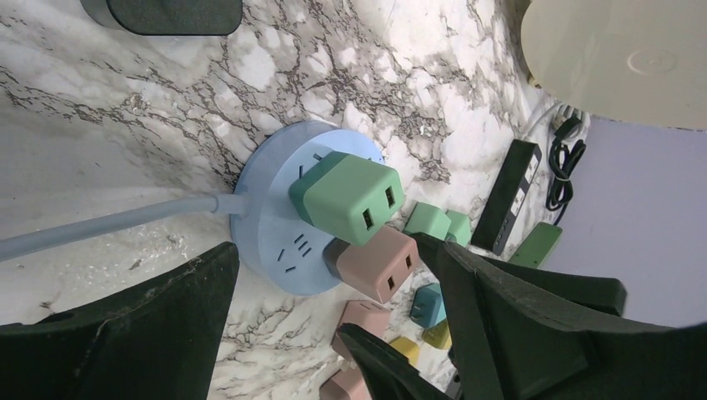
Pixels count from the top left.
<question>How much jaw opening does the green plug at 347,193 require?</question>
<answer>~5 centimetres</answer>
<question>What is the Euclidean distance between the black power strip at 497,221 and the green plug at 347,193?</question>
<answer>~35 centimetres</answer>
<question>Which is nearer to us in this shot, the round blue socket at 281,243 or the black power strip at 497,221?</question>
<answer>the round blue socket</answer>
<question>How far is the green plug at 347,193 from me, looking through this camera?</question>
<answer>~17 centimetres</answer>
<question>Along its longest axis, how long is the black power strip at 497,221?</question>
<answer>~15 centimetres</answer>
